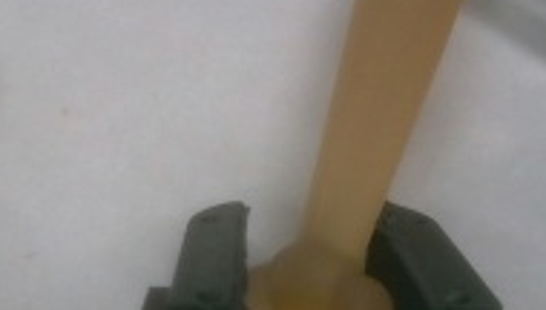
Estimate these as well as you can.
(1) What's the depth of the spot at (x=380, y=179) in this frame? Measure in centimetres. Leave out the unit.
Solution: 8.4
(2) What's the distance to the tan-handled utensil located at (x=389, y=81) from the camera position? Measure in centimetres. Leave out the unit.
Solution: 8.5
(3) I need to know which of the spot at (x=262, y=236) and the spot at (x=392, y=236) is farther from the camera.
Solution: spot at (x=262, y=236)
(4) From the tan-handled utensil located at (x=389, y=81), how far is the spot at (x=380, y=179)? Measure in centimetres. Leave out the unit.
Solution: 1.3
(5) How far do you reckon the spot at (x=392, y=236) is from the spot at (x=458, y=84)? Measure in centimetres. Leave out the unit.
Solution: 4.9
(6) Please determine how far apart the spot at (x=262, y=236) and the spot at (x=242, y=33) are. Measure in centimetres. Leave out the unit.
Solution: 4.0
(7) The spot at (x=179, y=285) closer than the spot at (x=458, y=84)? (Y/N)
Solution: Y
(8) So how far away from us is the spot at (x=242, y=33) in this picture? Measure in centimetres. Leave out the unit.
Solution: 12.3
